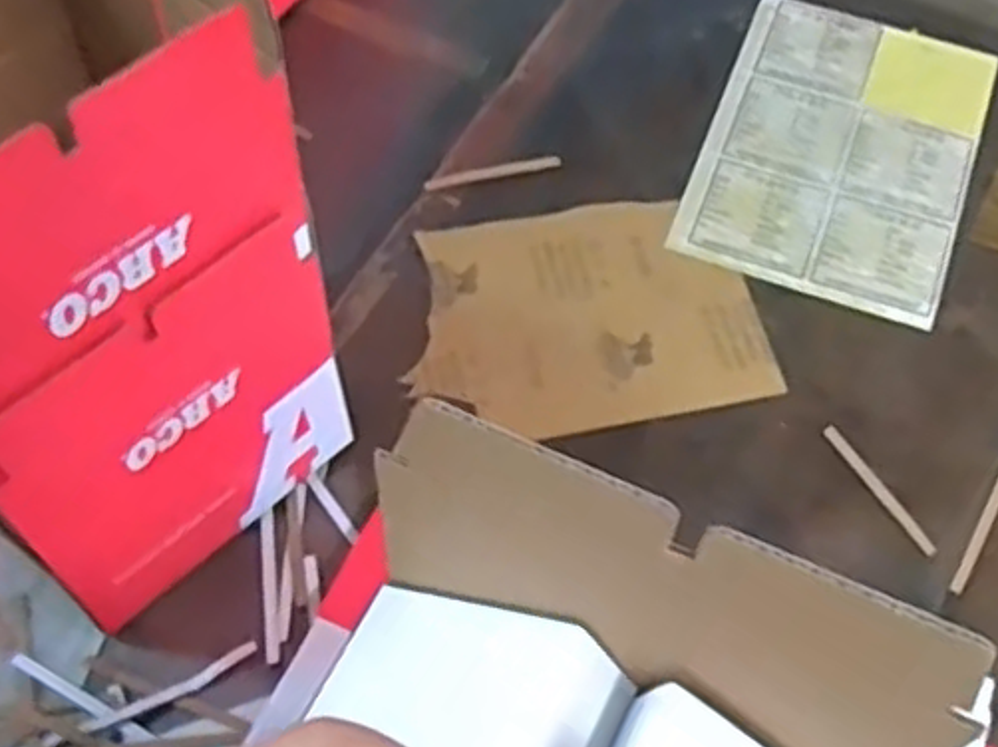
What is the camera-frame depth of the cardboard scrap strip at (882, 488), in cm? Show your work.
Edge pixels: (824, 426), (934, 556)
True size parallel to the image plane ≈ 10.1 cm
Size in the image = √((934 - 824)² + (556 - 426)²) = 170 px
Focal length ≈ 1110 px
Distance = focal length · true size / size in the image = 1110 · 10.1 / 170 = 65.9 cm
